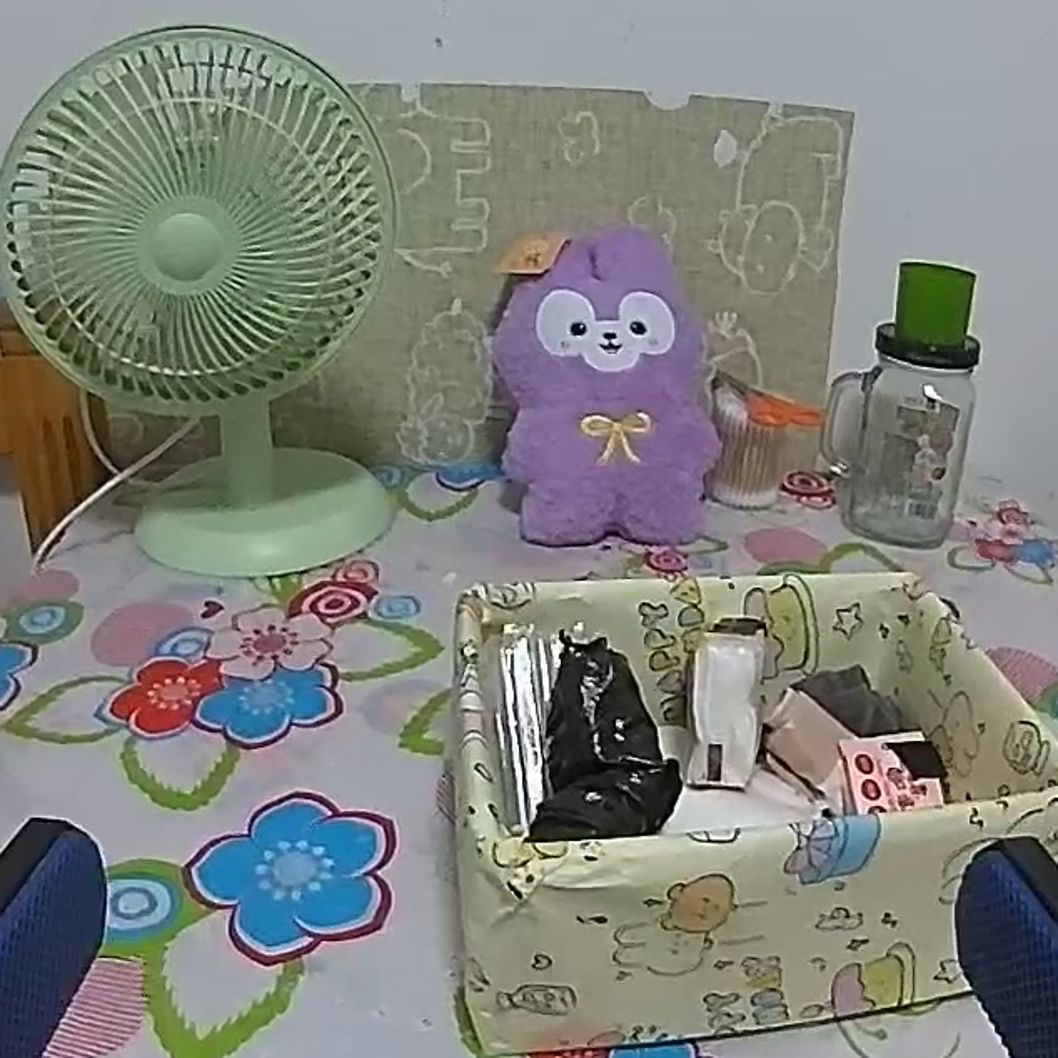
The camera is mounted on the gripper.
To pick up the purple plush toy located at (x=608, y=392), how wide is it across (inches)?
about 5.2 in
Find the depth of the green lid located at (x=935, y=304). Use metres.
about 0.608 m
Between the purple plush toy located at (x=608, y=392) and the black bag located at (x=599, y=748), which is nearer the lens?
the black bag
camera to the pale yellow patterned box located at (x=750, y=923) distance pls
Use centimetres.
about 28.4 cm
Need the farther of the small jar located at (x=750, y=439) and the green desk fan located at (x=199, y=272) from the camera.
the small jar
